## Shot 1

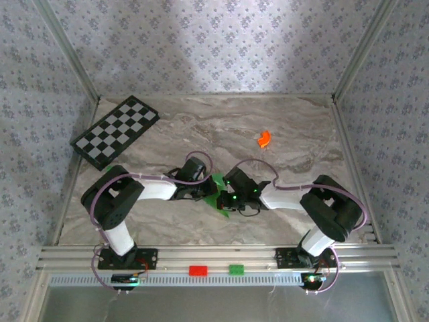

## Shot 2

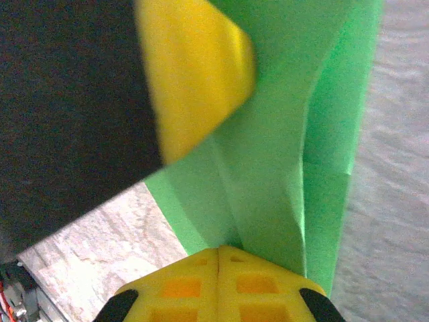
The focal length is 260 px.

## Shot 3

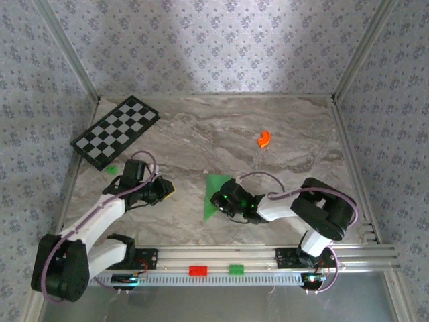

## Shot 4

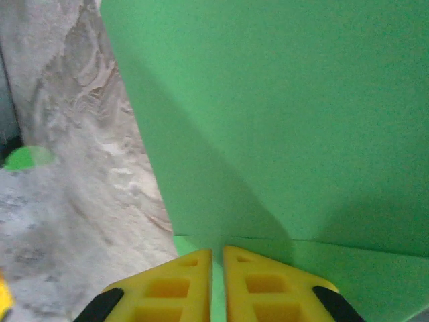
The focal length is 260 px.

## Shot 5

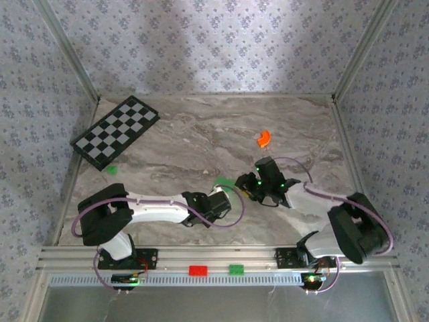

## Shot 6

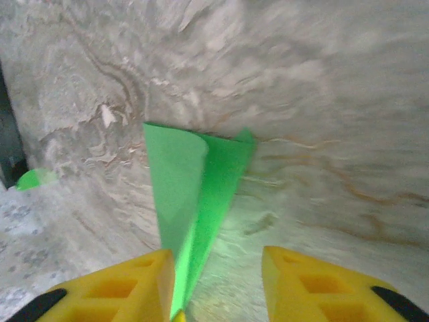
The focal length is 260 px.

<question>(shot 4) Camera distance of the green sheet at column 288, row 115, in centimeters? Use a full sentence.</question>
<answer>In camera coordinates, the green sheet at column 288, row 115 has a depth of 6.5 centimetres.</answer>
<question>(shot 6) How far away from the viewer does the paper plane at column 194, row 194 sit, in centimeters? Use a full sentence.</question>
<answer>From where the picture was taken, the paper plane at column 194, row 194 is about 15.5 centimetres away.</answer>
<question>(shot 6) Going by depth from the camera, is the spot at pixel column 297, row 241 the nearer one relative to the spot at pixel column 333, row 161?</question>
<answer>no</answer>
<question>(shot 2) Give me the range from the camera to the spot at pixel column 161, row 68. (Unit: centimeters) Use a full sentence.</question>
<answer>The spot at pixel column 161, row 68 is at a depth of 4.6 centimetres.</answer>
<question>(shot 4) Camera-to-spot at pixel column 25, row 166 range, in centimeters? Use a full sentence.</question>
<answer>The distance between the lens and the spot at pixel column 25, row 166 is 39.2 centimetres.</answer>
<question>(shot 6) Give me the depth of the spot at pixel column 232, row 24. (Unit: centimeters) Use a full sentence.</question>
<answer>The camera sees the spot at pixel column 232, row 24 at a depth of 10.6 centimetres.</answer>
